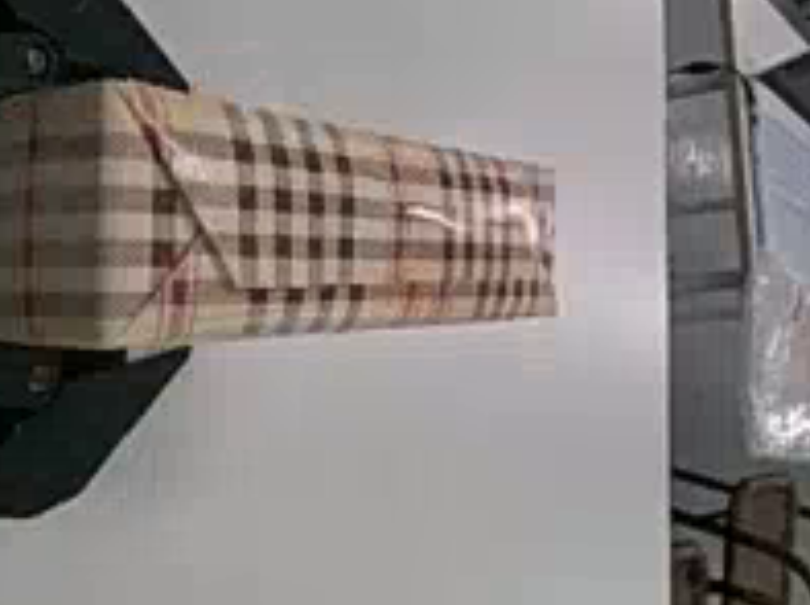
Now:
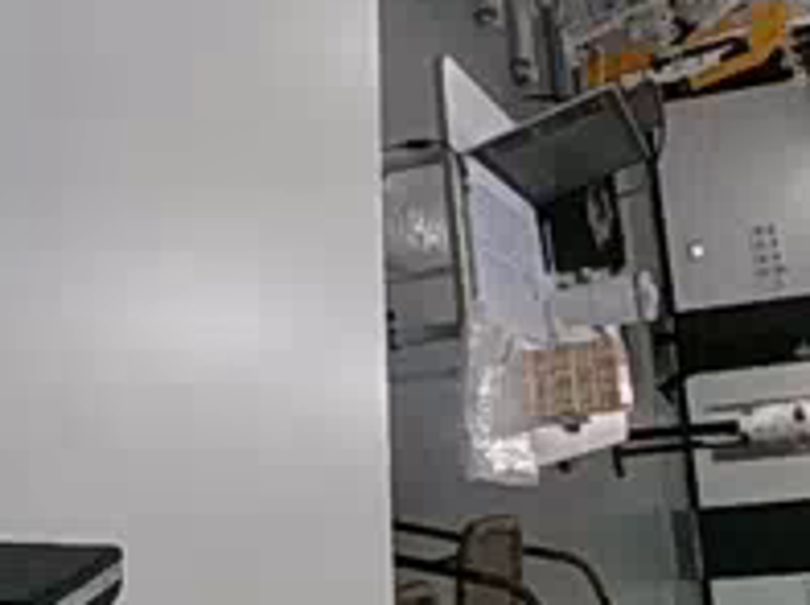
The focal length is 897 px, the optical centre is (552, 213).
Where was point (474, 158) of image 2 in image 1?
[763, 83]
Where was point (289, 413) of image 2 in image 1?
[550, 417]
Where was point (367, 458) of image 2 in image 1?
[645, 466]
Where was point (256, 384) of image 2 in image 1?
[508, 384]
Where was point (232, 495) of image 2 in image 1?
[474, 535]
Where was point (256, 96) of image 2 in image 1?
[513, 3]
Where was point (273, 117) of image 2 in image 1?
[534, 30]
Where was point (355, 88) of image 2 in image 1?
out of view
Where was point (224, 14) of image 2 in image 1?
out of view
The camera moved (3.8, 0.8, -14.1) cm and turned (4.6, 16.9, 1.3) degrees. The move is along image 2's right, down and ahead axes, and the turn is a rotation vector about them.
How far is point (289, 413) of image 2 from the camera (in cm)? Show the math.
Same point in image 1: (550, 417)
Lens distortion: small
With the camera's turn undone = (550, 417) rotated by (-4.6, -16.9, -1.3) degrees = (280, 509)
Disparity in y = 509 − 413 = 96 px
Pixels from centre = 509 − 213 = 296 px
Depth = (focal length × move down − pixels from centre × move ahead) ÷ disparity = (897 × 0.8 − 296 × (-14.1)) ÷ 96 = (717.6 − (-4173.6)) ÷ 96 = 4891.2 ÷ 96 = 50.9 cm
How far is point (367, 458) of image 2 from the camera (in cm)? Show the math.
Same point in image 1: (645, 466)
Lens distortion: small
With the camera's turn undone = (645, 466) rotated by (-4.6, -16.9, -1.3) degrees = (384, 551)
Disparity in y = 551 − 458 = 93 px
Pixels from centre = 551 − 213 = 338 px
Depth = (focal length × move down − pixels from centre × move ahead) ÷ disparity = (897 × 0.8 − 338 × (-14.1)) ÷ 93 = (717.6 − (-4765.8)) ÷ 93 = 5483.4 ÷ 93 = 59.0 cm
